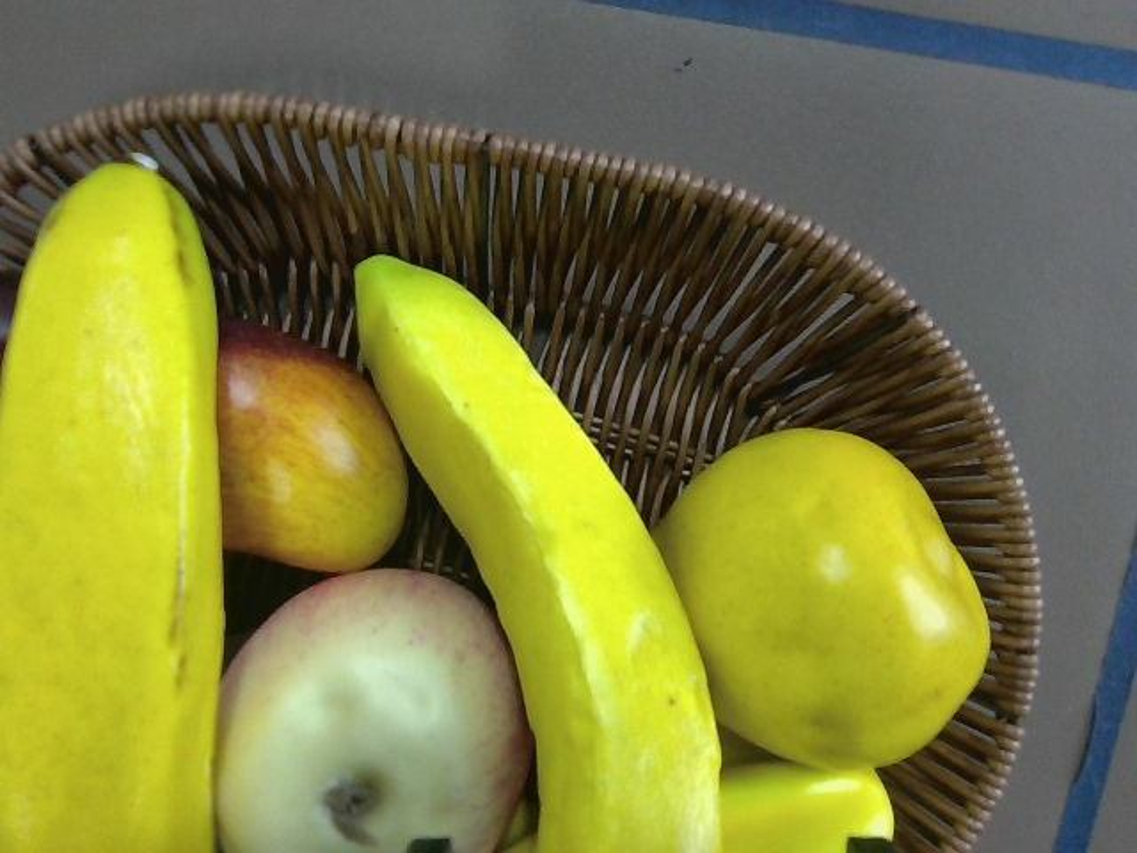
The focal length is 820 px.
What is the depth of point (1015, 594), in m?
0.199
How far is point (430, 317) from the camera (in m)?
0.186
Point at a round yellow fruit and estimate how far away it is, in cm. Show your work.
Pixel: (830, 594)
Edges: (772, 434), (886, 763)
Size in the image = sqrt((886 - 772)^2 + (763 - 434)^2) = 348 px
True size: about 7.4 cm
Distance = focal length * true size / size in the image = 820 * 7.4 / 348 = 17.4 cm
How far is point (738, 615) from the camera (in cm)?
17.2
